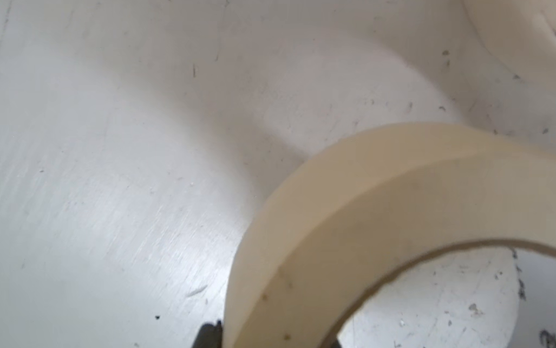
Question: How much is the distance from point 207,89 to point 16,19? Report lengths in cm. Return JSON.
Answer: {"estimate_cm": 7.7}

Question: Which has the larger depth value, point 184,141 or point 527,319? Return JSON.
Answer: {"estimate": "point 184,141"}

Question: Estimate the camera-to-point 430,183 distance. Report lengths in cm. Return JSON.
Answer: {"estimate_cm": 7.1}

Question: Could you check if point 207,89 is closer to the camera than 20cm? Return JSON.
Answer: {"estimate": true}

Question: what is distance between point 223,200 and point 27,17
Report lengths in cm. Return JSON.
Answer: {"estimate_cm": 10.3}

